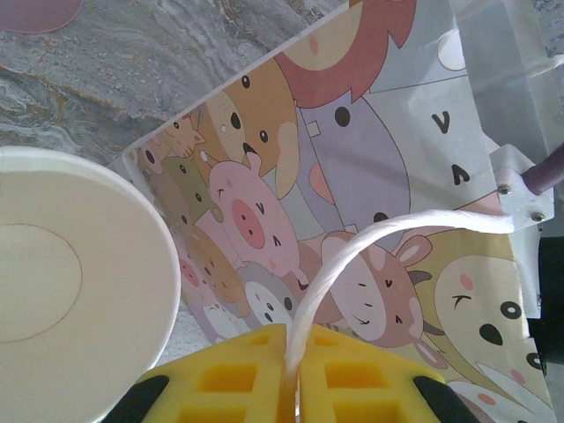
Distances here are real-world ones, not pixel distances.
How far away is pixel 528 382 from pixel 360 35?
0.121 m

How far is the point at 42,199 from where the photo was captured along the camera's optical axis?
0.150 m

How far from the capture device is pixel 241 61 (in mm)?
384

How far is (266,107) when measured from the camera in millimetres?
128

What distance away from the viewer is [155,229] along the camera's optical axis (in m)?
0.128

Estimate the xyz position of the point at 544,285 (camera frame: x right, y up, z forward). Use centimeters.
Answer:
(10.6, -3.0, 14.1)

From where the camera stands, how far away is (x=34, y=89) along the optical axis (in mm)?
255

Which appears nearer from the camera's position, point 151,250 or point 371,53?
point 371,53

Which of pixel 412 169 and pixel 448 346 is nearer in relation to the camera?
pixel 412 169

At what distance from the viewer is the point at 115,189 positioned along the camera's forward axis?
123 mm

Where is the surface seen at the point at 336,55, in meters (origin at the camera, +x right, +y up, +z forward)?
(0.014, 0.045, 0.100)

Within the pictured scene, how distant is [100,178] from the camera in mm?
119

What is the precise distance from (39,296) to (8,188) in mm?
84

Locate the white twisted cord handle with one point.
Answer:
[379, 233]

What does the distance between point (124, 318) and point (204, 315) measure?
0.149 m

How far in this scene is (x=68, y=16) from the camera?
0.275 meters

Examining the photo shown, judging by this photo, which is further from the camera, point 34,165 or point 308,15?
point 308,15
